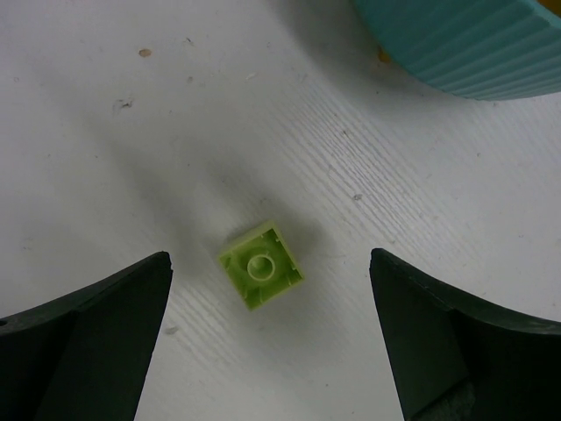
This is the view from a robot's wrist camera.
Quick one: is the gripper right or left of the teal dish at column 492, row 50 in the frame?
a. left b. right
Answer: a.
Taking the teal dish at column 492, row 50 as the fixed target, in which direction, right or left, must the lime green lego at column 259, row 265 travel within the frame?
a. right b. left
Answer: a.
With respect to the camera, is the teal dish at column 492, row 50 moved farther or closer when it's brought to the lime green lego at column 259, row 265?
a. closer b. farther
Answer: b.
The teal dish at column 492, row 50 won't move. To reach it, does the lime green lego at column 259, row 265 go up or down in the image?
a. up b. down
Answer: a.
